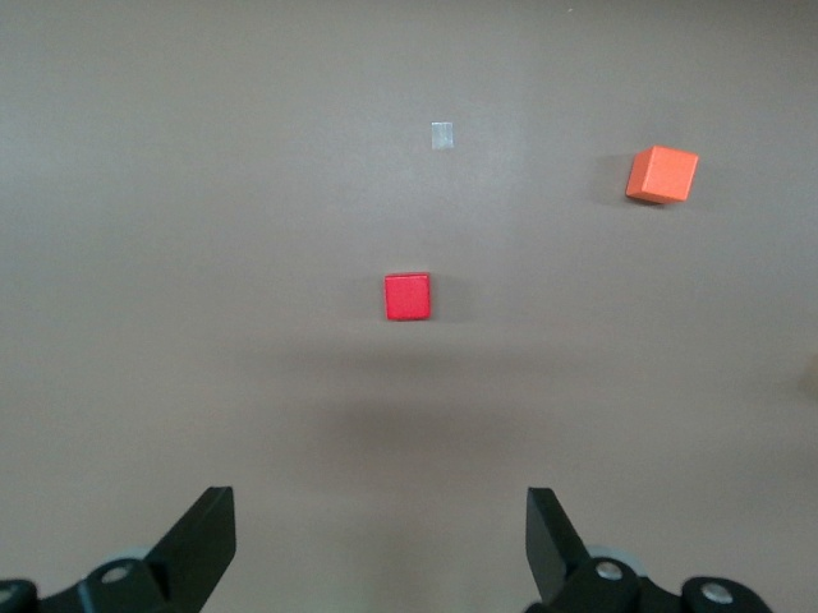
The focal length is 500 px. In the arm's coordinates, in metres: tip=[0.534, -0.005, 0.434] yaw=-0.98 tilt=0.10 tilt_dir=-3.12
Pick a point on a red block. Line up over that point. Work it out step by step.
Red block: pixel (407, 294)
Going straight down, the gripper lands at: (422, 308)
Error right in the image ≈ -0.016 m
Error up in the image ≈ 0.016 m
Image right, in the arm's axes = (cos(yaw), sin(yaw)) = (cos(-0.98), sin(-0.98)) = (0.557, -0.830)
Image up, in the arm's axes = (-sin(yaw), cos(yaw)) = (0.830, 0.557)
Move = error right · image right + error up · image up = -0.016 · (0.557, -0.830) + 0.016 · (0.830, 0.557) = (0.004, 0.022) m
Target = tip + move = (0.534, -0.005) + (0.004, 0.022) = (0.538, 0.017) m
Length of the move = √(0.004² + 0.022²) = 0.022 m
Lined up before the move (within 0.02 m)? 0.022 ≥ 0.02, so no
